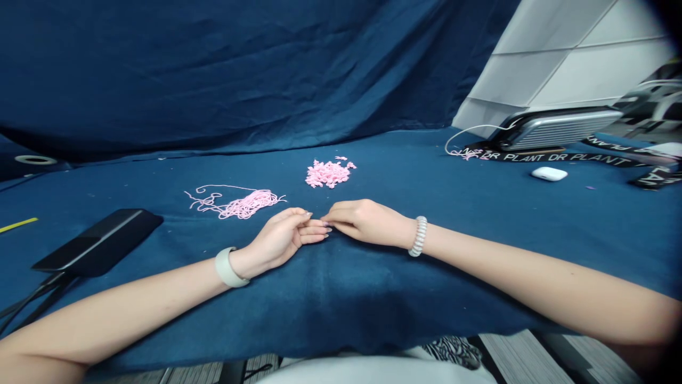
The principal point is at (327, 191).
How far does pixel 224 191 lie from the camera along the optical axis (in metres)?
0.412

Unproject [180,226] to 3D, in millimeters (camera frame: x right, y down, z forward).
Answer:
(-284, 89, 324)

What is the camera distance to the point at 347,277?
0.220 meters

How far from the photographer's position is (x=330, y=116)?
1.803 feet

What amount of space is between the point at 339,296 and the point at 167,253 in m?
0.283

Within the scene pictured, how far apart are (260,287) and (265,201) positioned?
0.662 feet

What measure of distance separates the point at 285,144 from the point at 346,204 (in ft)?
1.558

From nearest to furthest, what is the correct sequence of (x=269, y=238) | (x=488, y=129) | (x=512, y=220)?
(x=269, y=238) < (x=512, y=220) < (x=488, y=129)

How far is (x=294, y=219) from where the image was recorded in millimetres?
235

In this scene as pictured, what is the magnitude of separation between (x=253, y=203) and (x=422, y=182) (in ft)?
1.228

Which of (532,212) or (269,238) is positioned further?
(532,212)

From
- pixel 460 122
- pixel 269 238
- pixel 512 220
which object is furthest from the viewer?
pixel 460 122

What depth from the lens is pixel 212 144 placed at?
620mm

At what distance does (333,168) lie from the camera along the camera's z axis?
43.0 centimetres

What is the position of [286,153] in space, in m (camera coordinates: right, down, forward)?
(-0.137, -0.170, 0.566)

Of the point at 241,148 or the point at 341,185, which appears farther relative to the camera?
the point at 241,148

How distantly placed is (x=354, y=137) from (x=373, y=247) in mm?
526

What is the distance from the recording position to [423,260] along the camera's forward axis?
23.5 cm

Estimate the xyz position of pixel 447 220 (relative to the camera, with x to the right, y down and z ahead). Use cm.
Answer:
(21.1, 6.8, 29.3)

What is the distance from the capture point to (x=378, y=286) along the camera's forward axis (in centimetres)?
20.9

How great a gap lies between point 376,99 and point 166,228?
67.0cm

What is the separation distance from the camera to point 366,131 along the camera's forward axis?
24.18 inches
